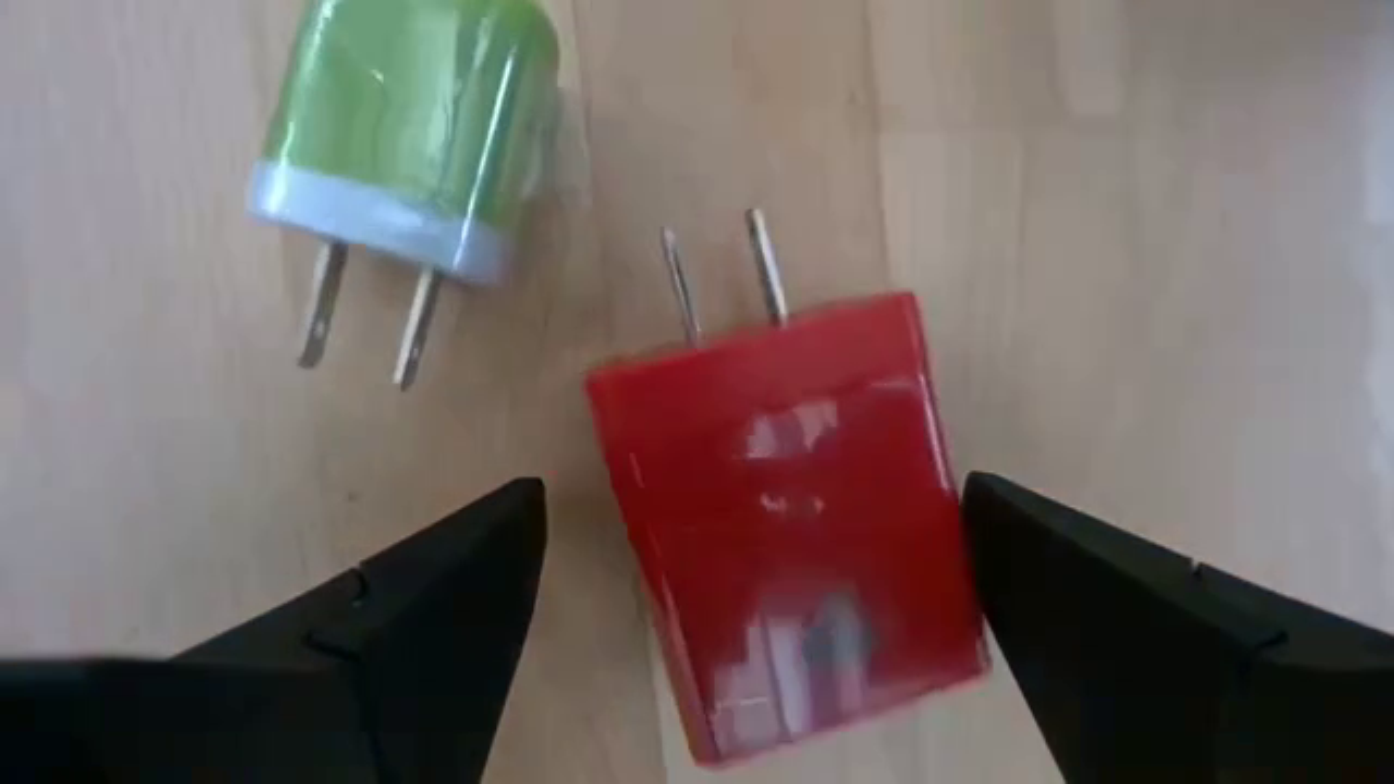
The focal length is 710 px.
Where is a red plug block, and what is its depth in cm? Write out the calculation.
Pixel: (772, 438)
Opposite edges: (623, 517), (938, 433)
Apparent span = √((938 − 623)² + (517 − 433)²) = 326 px
Physical span ≈ 4.3 cm
Depth = focal length × physical span ÷ apparent span = 710 × 4.3 ÷ 326 = 9.4 cm
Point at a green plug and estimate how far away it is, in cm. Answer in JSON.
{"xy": [399, 166], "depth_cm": 7.8}
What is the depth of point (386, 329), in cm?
10.8
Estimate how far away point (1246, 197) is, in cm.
12.6
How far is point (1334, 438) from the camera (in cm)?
13.2
